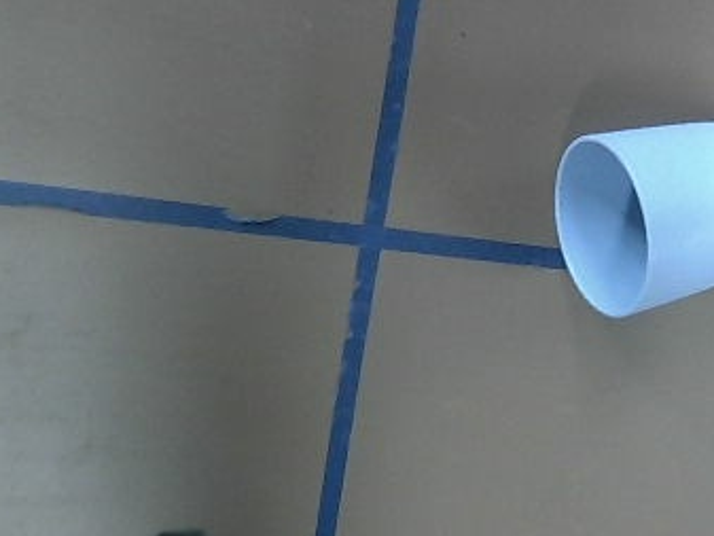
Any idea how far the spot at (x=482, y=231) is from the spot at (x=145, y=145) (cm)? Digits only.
15.1
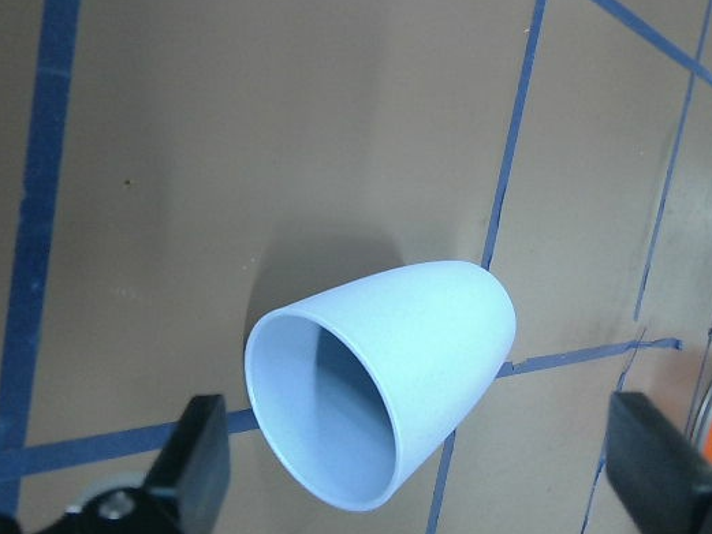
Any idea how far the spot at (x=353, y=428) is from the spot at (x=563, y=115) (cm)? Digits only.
23.5
